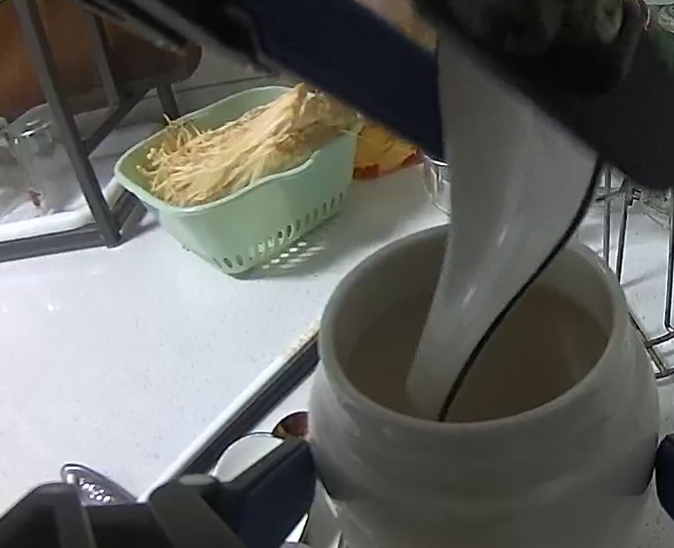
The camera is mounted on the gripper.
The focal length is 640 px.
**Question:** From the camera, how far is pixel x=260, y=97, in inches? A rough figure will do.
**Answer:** about 18 inches

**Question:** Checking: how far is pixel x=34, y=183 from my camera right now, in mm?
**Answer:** about 478 millimetres

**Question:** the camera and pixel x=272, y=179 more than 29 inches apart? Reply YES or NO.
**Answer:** NO

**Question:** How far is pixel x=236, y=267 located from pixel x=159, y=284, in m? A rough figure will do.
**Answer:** about 0.06 metres

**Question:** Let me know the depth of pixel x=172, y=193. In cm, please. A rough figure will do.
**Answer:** about 39 centimetres

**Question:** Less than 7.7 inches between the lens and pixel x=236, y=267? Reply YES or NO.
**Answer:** NO

